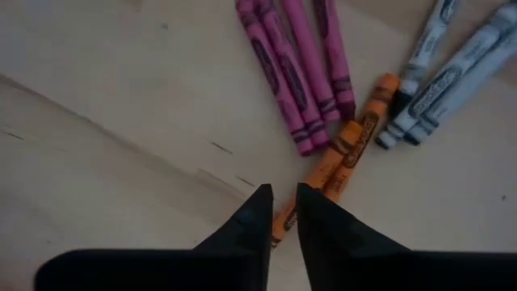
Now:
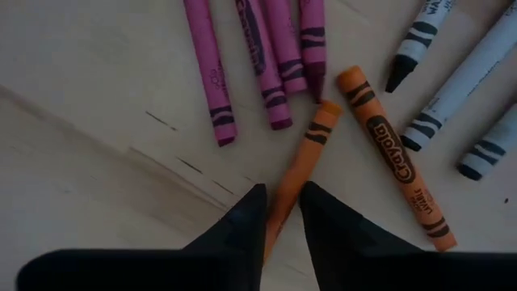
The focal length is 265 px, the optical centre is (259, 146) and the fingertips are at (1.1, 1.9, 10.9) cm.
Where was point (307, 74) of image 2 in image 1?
[340, 108]
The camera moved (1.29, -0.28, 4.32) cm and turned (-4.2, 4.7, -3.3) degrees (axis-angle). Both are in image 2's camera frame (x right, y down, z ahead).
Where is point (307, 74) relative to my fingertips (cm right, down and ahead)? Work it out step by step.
Same point in image 1: (340, 108)
Lens distortion: small
Without the rotation = (340, 108) rotated by (4.2, -4.7, 3.3) degrees = (320, 93)
Disparity in y = 93 − 74 = 19 px
Pixels from centre = 93 − 146 = -53 px
Depth = (focal length × move down − pixels from centre × move ahead) ÷ disparity = (265 × (-0.28) − (-53) × 4.32) ÷ 19 = (-74.2 − (-228.96)) ÷ 19 = 154.76 ÷ 19 = 8.1 cm
Right of the camera = (x − centre x) × depth ÷ focal length = (307 − 259) × 8.1 ÷ 265 = 1.5 cm
Down from the camera = (y − centre y) × depth ÷ focal length = (74 − 146) × 8.1 ÷ 265 = -2.2 cm
From the fingertips = (right, down, depth) − fingertips = (1.5, -2.2, 8.1) − (1.1, 1.9, 10.9) = (0.4, -4.1, -2.8) cm
Between the fingers? no
